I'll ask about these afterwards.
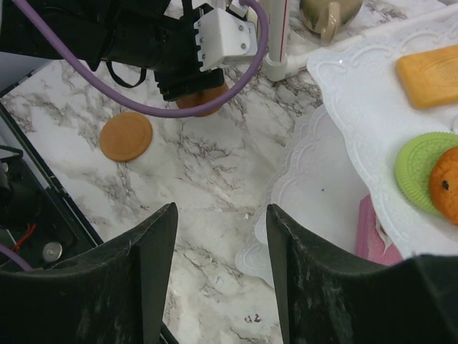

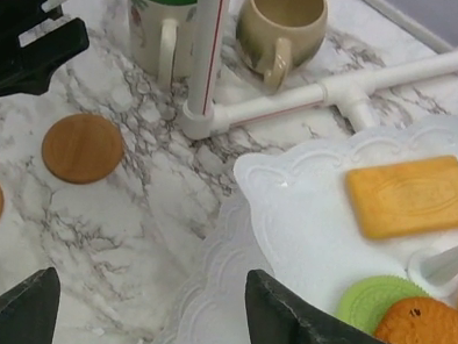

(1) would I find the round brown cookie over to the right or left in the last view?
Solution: Right.
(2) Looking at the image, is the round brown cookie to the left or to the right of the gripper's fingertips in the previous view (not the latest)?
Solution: Right.
